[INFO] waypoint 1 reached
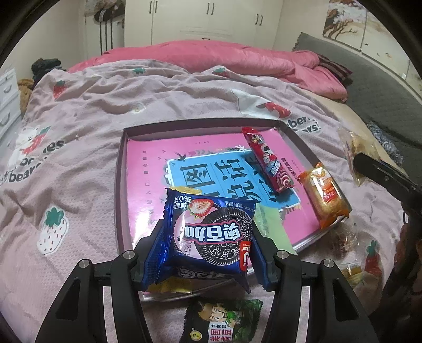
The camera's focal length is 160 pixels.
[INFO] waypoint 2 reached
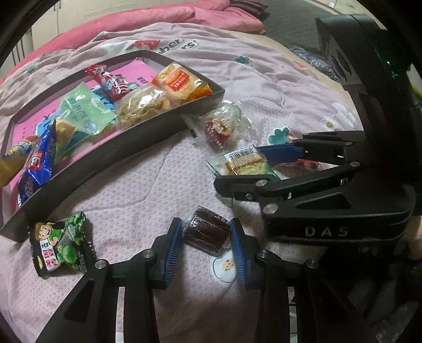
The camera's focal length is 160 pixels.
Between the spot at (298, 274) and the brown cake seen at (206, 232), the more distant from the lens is the brown cake seen at (206, 232).
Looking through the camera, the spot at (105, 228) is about 10.8 cm away.
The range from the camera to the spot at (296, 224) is 6.3 cm.
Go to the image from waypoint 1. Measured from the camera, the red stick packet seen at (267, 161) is 21.2 cm away.
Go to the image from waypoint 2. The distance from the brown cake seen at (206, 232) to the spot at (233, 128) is 10.8 cm.
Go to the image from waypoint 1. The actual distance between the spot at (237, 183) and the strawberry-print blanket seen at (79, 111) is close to 35.0 cm.
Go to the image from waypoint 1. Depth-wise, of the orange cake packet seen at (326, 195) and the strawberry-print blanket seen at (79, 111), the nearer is the orange cake packet.
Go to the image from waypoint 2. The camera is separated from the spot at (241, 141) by 17.6 cm.
